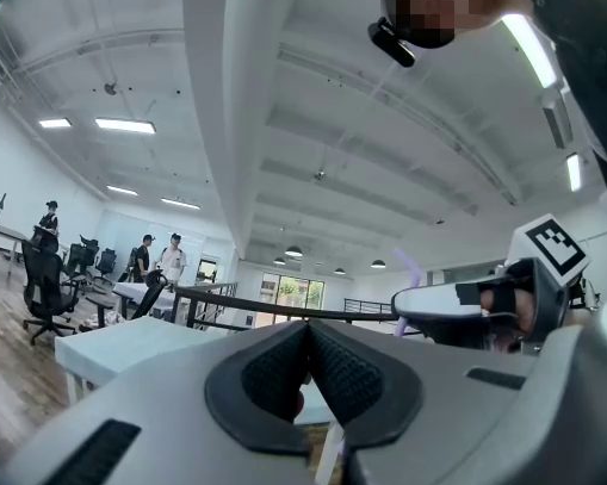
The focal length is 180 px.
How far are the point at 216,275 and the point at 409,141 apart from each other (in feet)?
20.55

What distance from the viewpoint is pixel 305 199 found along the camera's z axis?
5.13 m

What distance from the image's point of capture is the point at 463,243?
14.259ft

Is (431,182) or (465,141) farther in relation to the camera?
(431,182)

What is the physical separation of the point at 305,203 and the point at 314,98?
3345 millimetres

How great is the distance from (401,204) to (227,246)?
565.6cm

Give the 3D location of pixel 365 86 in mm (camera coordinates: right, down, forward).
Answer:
(717, -1828, 1614)

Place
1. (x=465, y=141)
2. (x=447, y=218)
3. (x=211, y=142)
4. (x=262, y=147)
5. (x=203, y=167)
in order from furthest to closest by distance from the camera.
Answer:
(x=447, y=218) > (x=203, y=167) > (x=262, y=147) > (x=465, y=141) > (x=211, y=142)

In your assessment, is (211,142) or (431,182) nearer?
(211,142)

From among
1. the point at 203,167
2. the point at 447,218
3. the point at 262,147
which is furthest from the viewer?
the point at 447,218

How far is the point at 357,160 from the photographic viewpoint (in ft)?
10.83

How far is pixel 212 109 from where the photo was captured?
35.59 inches

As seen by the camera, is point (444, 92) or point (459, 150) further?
point (459, 150)

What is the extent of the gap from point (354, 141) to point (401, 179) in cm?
159.8

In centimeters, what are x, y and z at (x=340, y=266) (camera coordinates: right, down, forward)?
(150.8, 98.3, 720.2)

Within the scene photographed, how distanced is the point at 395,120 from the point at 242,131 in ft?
7.23

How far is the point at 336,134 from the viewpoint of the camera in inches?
107.10

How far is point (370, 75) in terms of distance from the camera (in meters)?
1.47

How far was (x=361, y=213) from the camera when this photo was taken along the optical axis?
5463 millimetres

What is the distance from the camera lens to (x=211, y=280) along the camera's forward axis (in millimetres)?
5492

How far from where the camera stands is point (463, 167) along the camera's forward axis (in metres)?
2.63

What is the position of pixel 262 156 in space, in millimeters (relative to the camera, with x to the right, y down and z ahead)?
(-876, -1838, 3564)

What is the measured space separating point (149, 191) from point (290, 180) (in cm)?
475.9
